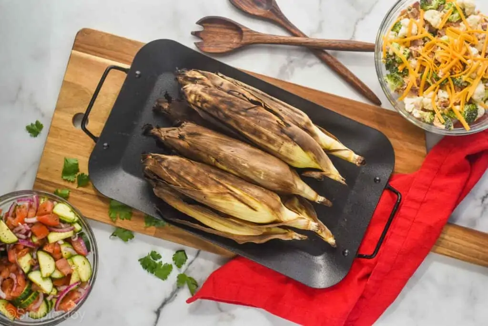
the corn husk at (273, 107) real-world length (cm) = 27.1
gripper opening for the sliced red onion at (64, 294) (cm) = 0.6
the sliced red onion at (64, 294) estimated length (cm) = 5.0
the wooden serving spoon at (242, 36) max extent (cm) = 26.4
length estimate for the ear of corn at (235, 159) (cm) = 25.4
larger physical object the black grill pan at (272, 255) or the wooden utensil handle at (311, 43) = black grill pan
